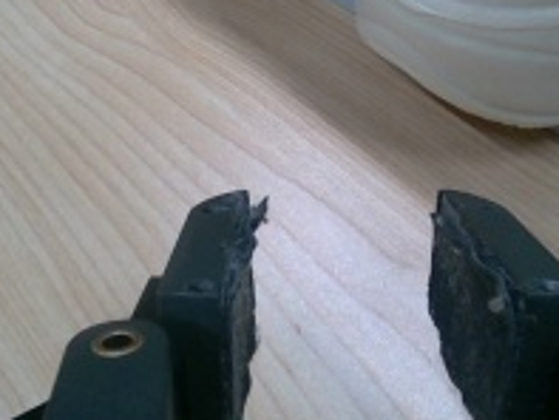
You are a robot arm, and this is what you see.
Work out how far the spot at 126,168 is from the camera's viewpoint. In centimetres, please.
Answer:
20.3 centimetres.
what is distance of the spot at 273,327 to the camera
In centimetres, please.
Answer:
16.5 centimetres.
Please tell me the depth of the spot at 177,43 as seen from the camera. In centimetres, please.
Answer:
23.3 centimetres.
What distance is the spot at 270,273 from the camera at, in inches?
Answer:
6.9 inches.
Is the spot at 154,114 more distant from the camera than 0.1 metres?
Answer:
Yes.
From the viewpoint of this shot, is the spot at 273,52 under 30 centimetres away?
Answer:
Yes.
